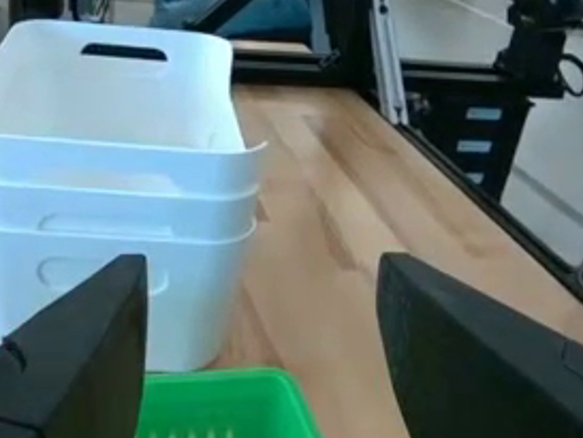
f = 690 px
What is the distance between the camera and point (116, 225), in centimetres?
29.0 centimetres.
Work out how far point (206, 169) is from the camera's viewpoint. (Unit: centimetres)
28.5 centimetres.
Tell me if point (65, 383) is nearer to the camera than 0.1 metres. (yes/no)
Yes.
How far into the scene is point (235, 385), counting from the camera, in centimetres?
24.8 centimetres.
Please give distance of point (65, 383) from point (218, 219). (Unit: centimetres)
23.5 centimetres.
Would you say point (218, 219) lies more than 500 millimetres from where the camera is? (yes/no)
No.
